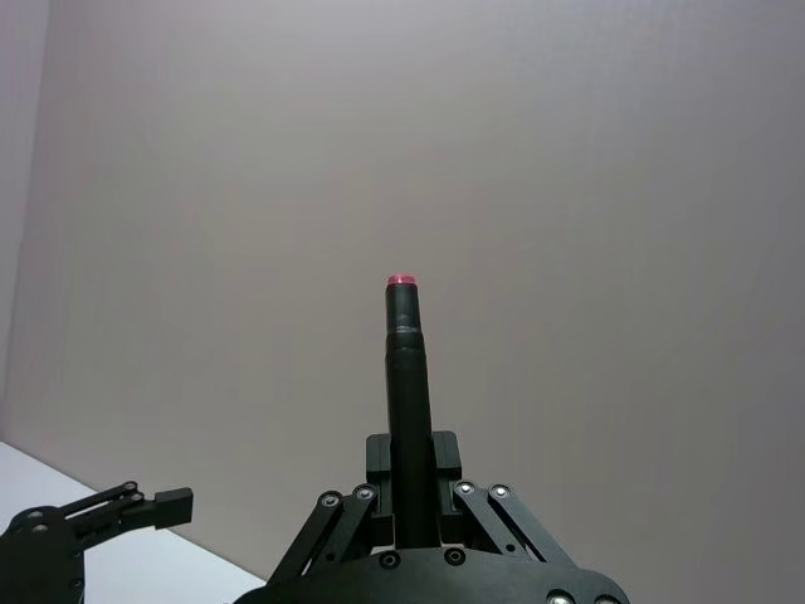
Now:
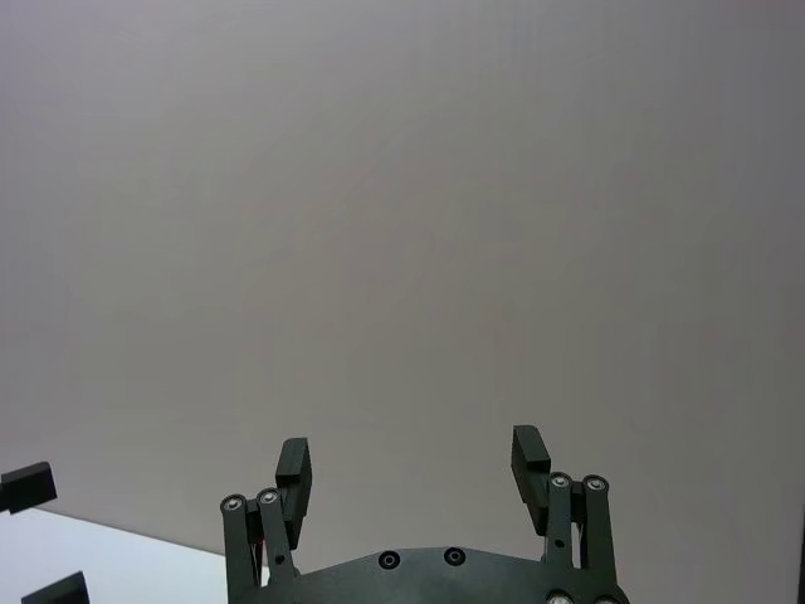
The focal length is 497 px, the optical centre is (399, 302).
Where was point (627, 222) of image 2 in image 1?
[741, 357]
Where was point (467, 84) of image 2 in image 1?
[599, 201]
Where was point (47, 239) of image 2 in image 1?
[180, 264]
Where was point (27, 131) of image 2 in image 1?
[185, 169]
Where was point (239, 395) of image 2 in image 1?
[327, 441]
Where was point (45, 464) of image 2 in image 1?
[189, 490]
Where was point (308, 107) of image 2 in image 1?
[444, 194]
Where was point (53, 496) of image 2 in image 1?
[190, 520]
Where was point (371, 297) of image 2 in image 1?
[472, 377]
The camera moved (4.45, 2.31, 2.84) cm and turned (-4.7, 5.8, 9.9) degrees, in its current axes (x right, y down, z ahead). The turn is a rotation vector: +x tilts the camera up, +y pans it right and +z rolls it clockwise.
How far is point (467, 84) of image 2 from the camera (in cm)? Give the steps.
Same point in image 1: (599, 201)
Lens distortion: small
Corrected for the turn = (599, 201) rotated by (4.7, -5.8, -9.9) degrees = (523, 133)
Shift in x = 523 - 467 = 56 px
Pixels from centre = 523 - 399 = 124 px
Depth = (focal length * move right - pixels from centre * move ahead) / shift = (497 * 4.45 - 124 * 2.84) / 56 = (2211.65 - 352.16) / 56 = 1859.49 / 56 = 33.2 cm
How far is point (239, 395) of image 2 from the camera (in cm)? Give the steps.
Same point in image 1: (327, 441)
Lens distortion: small
Corrected for the turn = (327, 441) rotated by (4.7, -5.8, -9.9) degrees = (299, 415)
Shift in x = 299 - 239 = 60 px
Pixels from centre = 299 - 399 = -100 px
Depth = (focal length * move right - pixels from centre * move ahead) / shift = (497 * 4.45 - (-100) * 2.84) / 60 = (2211.65 - (-284)) / 60 = 2495.65 / 60 = 41.6 cm
